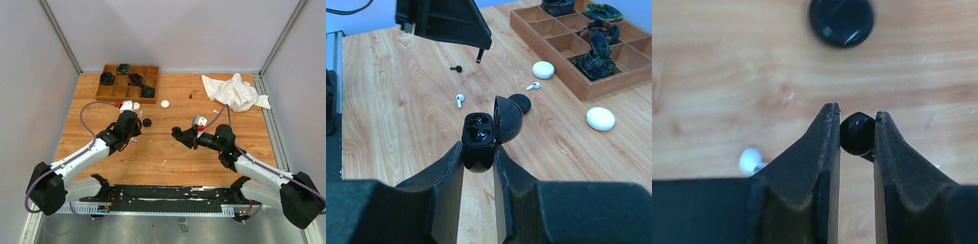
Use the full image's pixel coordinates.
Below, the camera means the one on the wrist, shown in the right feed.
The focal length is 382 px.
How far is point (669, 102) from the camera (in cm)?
26.1
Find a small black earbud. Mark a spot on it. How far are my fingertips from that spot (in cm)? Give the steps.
Where the fingertips would meet: pixel (857, 118), depth ≈ 14.9 cm
Small black earbud: pixel (857, 132), depth ≈ 14.4 cm
Forward = object depth - fingertip depth = 14.4 - 14.9 = -0.5 cm
Right of the fingertips ≈ 0.0 cm
Down from the fingertips ≈ 0.5 cm
Total distance = √(forward² + right² + down²) = √((-0.5)² + 0.0² + 0.5²) = 0.7 cm
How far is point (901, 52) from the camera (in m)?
0.294
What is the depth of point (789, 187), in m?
0.074
